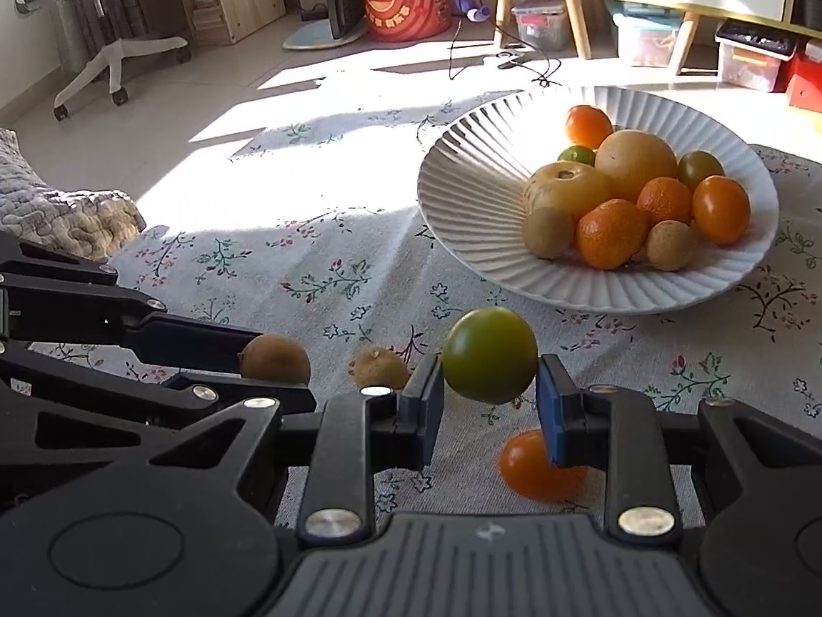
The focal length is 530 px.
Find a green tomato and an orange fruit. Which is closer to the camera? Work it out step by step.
Green tomato: at (490, 347), depth ≈ 14.3 cm
Orange fruit: at (613, 231), depth ≈ 25.3 cm
Compare the depths: 14.3 < 25.3
Closer to the camera: green tomato
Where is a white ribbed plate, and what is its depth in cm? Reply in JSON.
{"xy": [475, 173], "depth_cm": 32.4}
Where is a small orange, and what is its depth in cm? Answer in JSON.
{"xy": [665, 199], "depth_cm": 26.5}
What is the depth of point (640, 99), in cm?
35.9
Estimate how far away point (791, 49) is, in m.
0.965
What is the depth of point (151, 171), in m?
1.033
